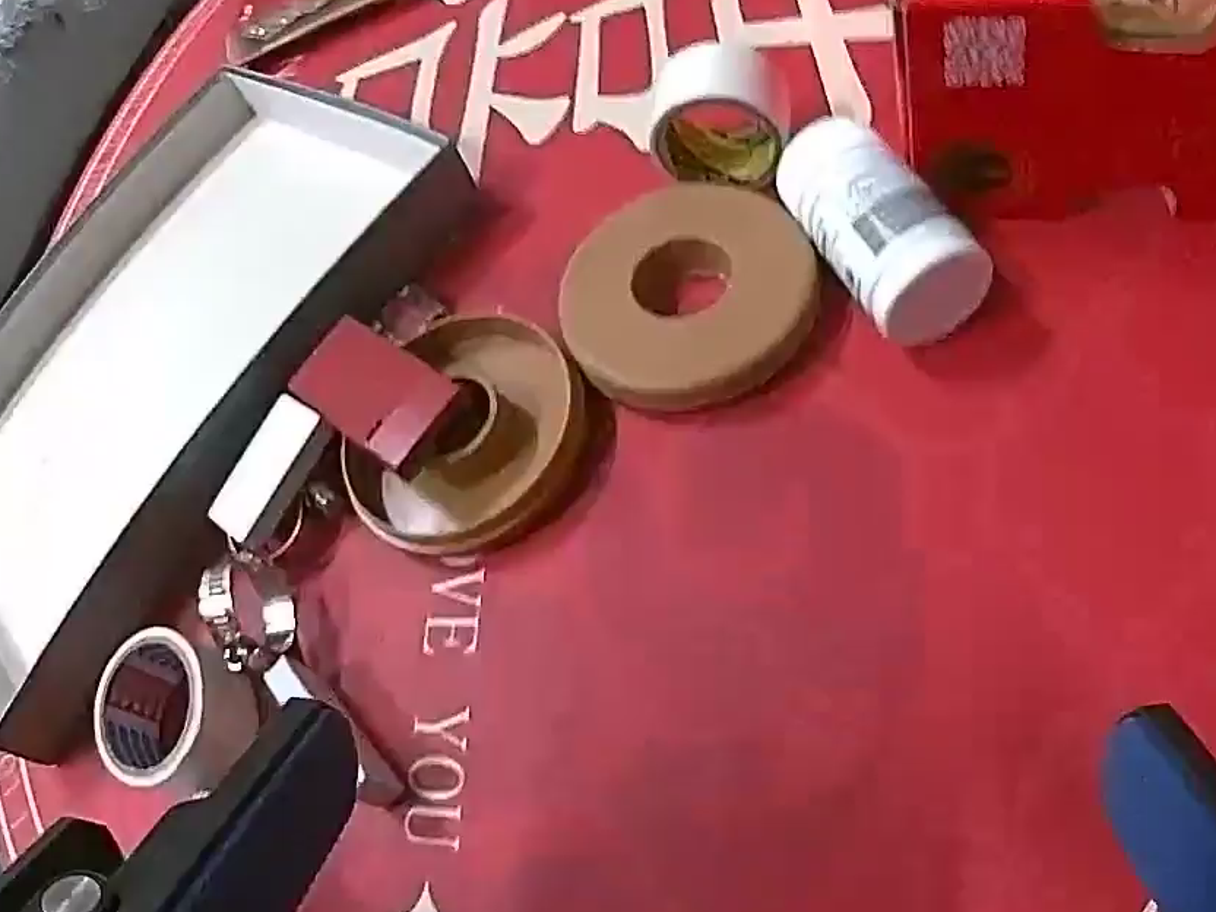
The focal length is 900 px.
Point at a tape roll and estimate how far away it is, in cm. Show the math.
Location: (727, 79)
Edges: (651, 106), (787, 119)
Apparent size = √((787 - 651)² + (119 - 106)²) = 137 px
Physical size ≈ 4.5 cm
Distance = focal length × physical size / apparent size = 900 × 4.5 / 137 = 29.6 cm
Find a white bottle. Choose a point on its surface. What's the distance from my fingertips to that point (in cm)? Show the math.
Where the fingertips would meet: at (731, 697), depth ≈ 12.9 cm
White bottle: at (905, 256), depth ≈ 24.2 cm
Ahead = object depth - fingertip depth = 24.2 - 12.9 = 11.3 cm
Right of the fingertips ≈ 4.9 cm
Down from the fingertips ≈ -9.0 cm
Straight-line distance = √(ahead² + right² + down²) = √(11.3² + 4.9² + (-9.0)²) = 15.3 cm
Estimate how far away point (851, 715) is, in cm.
22.3
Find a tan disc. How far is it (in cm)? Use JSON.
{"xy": [654, 355], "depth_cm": 26.8}
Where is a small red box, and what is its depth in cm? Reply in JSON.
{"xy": [1026, 111], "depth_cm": 24.3}
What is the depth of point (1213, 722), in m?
0.202
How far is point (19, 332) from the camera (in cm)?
36.2
